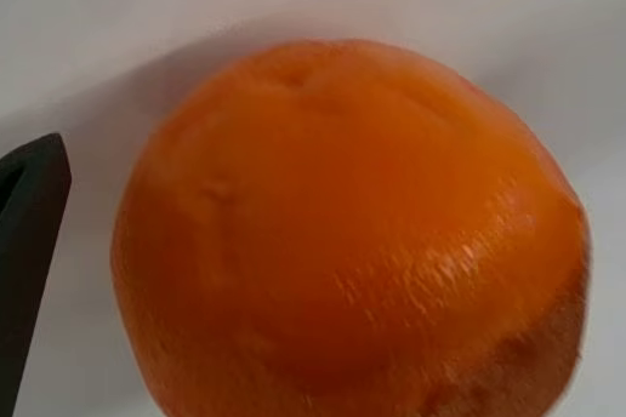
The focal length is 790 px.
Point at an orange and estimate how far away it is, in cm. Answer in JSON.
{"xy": [351, 278], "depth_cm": 9.7}
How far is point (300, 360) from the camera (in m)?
0.099
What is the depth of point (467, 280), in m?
0.100
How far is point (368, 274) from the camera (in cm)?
9.7
